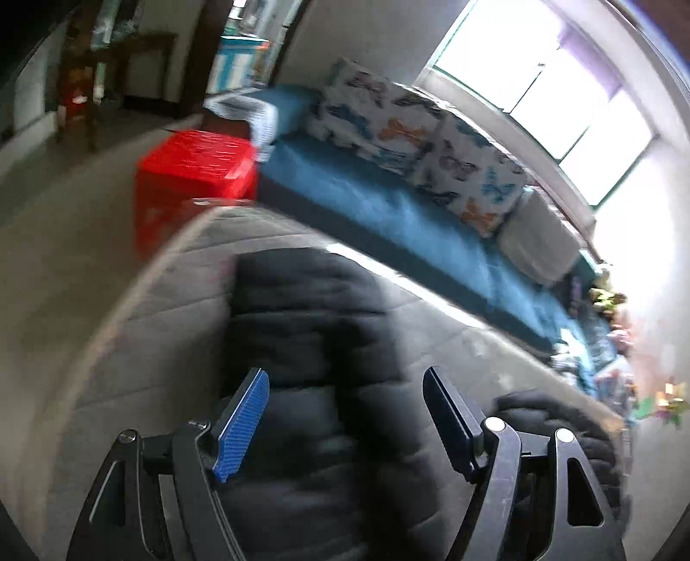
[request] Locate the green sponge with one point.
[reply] I can't see the green sponge here.
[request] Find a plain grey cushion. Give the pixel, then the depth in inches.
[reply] <539, 241>, 52.1 inches
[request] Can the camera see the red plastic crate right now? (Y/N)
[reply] Y
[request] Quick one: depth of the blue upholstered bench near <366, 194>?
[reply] 40.3 inches
